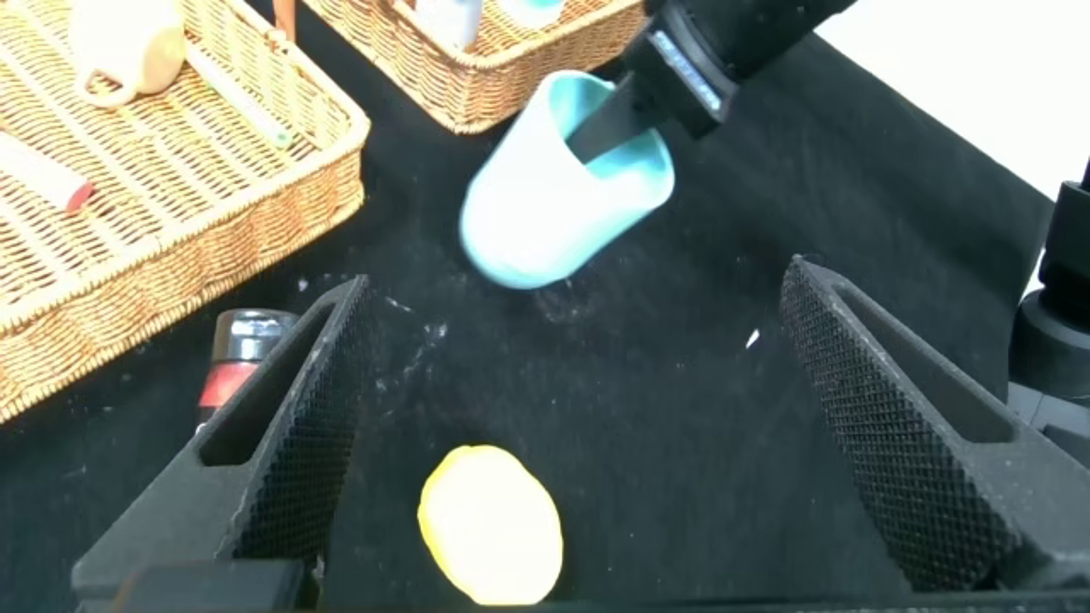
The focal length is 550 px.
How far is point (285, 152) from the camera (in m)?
0.384
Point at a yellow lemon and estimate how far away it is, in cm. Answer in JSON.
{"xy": [486, 516], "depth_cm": 25.2}
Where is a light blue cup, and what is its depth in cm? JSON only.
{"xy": [547, 210], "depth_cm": 25.4}
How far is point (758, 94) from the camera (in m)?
0.593
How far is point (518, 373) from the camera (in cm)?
35.1
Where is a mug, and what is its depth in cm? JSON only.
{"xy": [126, 33], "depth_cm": 33.4}
